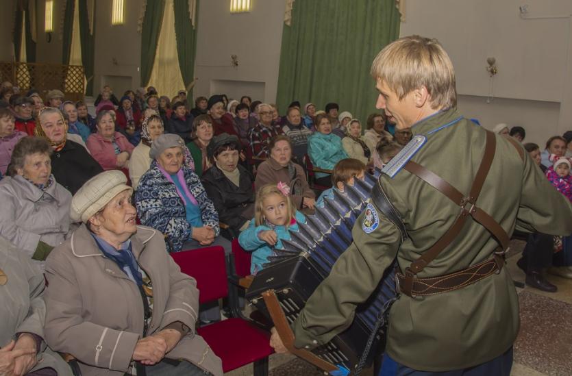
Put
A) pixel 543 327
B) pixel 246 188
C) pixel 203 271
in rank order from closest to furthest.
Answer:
1. pixel 203 271
2. pixel 543 327
3. pixel 246 188

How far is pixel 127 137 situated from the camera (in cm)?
823

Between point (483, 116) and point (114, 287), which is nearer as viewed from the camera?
point (114, 287)

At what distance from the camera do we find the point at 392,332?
1.58 m

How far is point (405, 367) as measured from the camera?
1.57 metres

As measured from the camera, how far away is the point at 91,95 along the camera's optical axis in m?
19.8

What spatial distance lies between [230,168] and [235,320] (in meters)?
1.97

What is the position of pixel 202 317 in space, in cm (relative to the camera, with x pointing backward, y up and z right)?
(-347, -83, -54)

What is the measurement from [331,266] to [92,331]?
96 cm

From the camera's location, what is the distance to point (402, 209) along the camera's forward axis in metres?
1.39

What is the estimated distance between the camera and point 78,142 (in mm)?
4758

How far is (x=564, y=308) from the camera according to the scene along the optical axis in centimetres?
420

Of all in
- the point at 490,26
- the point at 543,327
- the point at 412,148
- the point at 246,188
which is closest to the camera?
the point at 412,148

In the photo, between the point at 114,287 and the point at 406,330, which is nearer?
the point at 406,330

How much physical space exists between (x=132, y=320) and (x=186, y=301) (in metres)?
0.26

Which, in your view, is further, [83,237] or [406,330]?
[83,237]

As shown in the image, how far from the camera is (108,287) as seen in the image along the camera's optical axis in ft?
7.02

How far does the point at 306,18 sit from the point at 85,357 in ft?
35.7

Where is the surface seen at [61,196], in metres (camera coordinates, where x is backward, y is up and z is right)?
(-3.37, -0.06, -1.40)

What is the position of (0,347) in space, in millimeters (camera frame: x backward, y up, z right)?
(-1963, -582, -1042)

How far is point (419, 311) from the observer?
4.94 feet

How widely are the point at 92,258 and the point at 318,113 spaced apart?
634cm

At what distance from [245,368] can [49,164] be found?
172cm
